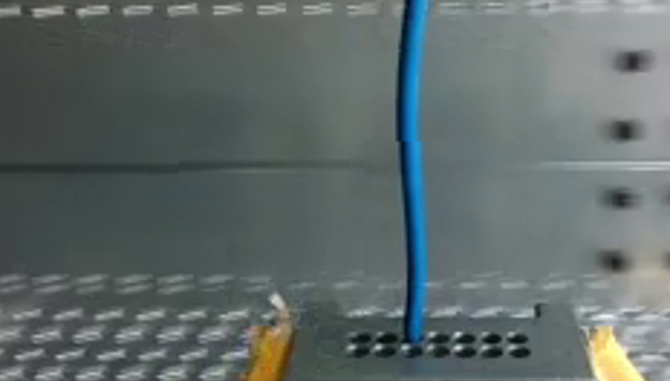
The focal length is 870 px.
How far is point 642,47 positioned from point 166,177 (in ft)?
0.728

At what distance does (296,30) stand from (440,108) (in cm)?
7.2

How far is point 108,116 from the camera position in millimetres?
410

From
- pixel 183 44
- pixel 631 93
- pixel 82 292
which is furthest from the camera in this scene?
pixel 82 292

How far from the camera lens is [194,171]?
409mm

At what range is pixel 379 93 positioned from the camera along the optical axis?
39.1 cm

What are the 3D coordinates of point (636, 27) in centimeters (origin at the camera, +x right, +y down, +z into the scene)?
(13.1, -7.1, 37.0)

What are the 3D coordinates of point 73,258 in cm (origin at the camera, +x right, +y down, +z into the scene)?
(-12.2, 3.2, 42.3)

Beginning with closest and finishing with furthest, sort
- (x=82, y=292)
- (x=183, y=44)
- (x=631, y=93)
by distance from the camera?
(x=631, y=93) → (x=183, y=44) → (x=82, y=292)

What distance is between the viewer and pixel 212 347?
42.1 cm

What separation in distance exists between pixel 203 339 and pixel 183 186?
0.243 ft

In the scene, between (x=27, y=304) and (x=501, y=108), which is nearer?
(x=501, y=108)

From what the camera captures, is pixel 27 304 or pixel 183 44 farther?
pixel 27 304

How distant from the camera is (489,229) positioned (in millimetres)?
394

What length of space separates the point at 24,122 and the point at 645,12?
0.925ft

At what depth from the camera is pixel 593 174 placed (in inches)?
15.08

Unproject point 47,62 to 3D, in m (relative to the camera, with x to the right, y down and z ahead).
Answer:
(-0.128, -0.057, 0.410)

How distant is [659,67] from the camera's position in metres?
0.371

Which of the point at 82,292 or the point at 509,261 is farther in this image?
the point at 82,292

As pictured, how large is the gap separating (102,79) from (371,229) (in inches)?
5.43

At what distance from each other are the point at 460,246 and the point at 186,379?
148 millimetres

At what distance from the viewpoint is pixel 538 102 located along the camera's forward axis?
381mm

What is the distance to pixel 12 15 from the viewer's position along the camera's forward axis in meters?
0.409
